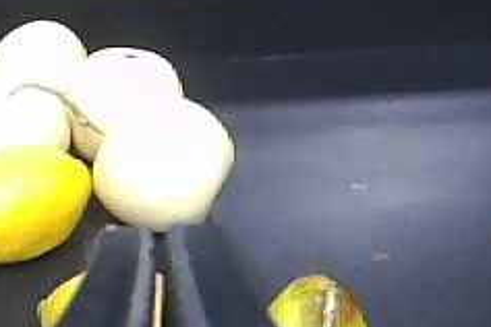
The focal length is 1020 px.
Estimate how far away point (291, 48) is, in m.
0.856
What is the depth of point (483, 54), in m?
0.849
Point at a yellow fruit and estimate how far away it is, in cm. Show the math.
Location: (15, 203)
Edges: (16, 147), (16, 261)
Span in pixels = 261 - 147 = 114 px
True span ~ 6.5 cm
Depth = focal length * true span / span in pixels = 1020 * 6.5 / 114 = 58.2 cm
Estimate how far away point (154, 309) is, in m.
0.100
